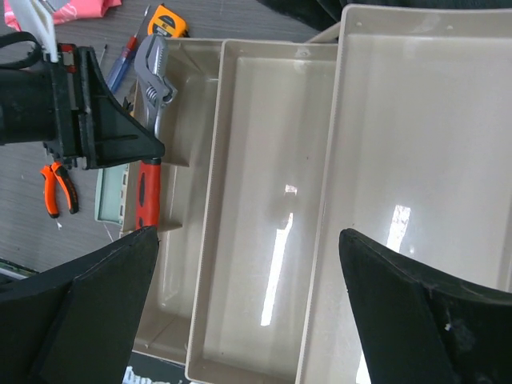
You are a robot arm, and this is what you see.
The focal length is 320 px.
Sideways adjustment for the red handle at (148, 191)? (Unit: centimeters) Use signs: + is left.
+11.1
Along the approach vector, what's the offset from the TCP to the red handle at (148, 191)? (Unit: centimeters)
14.2
